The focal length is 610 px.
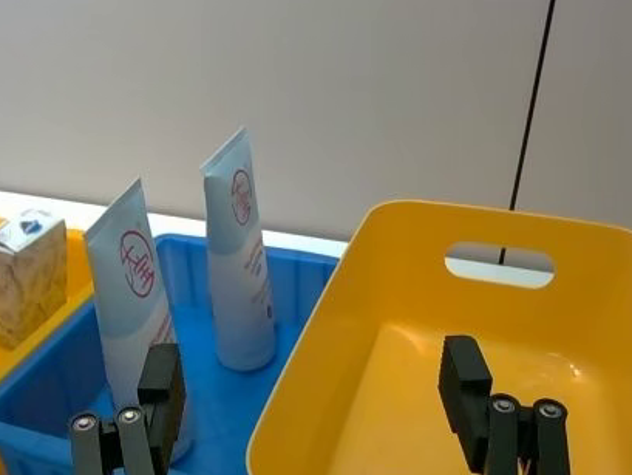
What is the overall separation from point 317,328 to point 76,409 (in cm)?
18.6

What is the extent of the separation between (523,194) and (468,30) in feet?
0.488

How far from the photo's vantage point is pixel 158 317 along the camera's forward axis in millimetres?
337

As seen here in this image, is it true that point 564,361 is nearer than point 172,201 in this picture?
Yes

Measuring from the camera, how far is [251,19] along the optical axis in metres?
0.544

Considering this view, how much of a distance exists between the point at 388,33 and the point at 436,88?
2.38 inches

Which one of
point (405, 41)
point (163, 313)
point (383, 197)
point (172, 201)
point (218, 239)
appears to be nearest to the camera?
point (163, 313)

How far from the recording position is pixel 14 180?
2.334ft

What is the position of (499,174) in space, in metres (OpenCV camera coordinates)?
(0.161, -0.055, 0.547)

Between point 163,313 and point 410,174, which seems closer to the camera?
point 163,313

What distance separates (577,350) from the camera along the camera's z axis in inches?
17.12

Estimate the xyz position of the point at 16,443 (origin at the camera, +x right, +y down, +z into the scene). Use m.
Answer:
(-0.157, 0.107, 0.302)

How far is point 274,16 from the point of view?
0.536m

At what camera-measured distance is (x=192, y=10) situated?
0.555m

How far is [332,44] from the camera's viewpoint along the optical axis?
1.751 ft

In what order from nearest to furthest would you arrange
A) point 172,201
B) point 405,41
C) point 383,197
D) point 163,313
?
point 163,313
point 405,41
point 383,197
point 172,201

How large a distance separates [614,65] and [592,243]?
0.506 ft

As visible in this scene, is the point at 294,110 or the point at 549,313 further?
the point at 294,110

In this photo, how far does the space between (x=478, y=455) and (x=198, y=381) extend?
12.41 inches

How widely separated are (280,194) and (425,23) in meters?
0.217

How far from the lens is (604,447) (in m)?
0.373

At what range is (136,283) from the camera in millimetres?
317

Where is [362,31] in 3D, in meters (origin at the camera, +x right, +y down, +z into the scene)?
(0.038, -0.170, 0.521)
